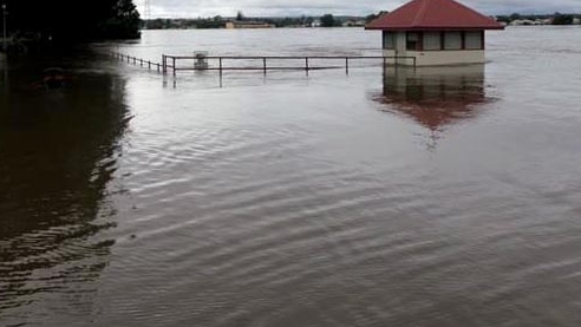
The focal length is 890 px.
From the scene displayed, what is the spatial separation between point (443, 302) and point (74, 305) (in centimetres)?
314

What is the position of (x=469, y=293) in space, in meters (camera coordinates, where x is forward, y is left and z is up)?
(7.87, -1.59, -1.15)

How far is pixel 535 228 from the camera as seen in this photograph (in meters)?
10.3

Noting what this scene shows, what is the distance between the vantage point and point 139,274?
334 inches

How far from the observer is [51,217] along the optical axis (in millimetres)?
10939

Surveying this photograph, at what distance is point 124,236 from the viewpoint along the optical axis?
9.96m

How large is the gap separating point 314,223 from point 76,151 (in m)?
7.27

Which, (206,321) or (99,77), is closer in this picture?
(206,321)

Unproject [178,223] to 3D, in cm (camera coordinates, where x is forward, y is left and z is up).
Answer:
(1058, 132, -71)

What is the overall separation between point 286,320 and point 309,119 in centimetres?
1496

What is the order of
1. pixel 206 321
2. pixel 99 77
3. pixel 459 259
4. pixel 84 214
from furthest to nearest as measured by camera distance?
pixel 99 77, pixel 84 214, pixel 459 259, pixel 206 321

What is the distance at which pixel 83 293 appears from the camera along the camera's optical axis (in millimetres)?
7909

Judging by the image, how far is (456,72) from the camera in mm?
43025

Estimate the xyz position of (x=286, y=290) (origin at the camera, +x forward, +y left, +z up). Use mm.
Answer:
(7979, 36, -1141)

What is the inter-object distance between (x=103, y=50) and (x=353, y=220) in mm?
72321

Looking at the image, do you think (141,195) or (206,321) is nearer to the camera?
(206,321)

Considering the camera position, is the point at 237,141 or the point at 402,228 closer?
the point at 402,228

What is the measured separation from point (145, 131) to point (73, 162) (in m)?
4.51

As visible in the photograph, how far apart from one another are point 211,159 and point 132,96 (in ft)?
48.1

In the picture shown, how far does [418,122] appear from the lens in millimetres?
21350

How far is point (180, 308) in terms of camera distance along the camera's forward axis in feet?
24.6

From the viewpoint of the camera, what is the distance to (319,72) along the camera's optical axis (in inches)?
1754

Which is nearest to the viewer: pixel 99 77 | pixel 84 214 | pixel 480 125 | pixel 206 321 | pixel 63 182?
pixel 206 321
